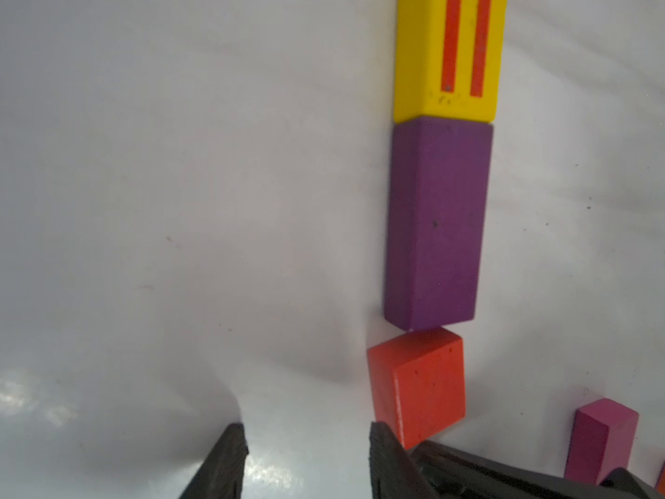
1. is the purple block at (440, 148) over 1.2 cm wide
Yes
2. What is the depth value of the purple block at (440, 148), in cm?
8.7 cm from the camera.
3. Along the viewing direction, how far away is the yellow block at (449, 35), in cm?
Looks like 8.3 cm.
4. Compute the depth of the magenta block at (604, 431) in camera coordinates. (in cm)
I'd say 15.7 cm.
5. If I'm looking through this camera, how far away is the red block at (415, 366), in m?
Its depth is about 0.098 m.
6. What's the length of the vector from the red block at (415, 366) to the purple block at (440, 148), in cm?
They're about 6.1 cm apart.
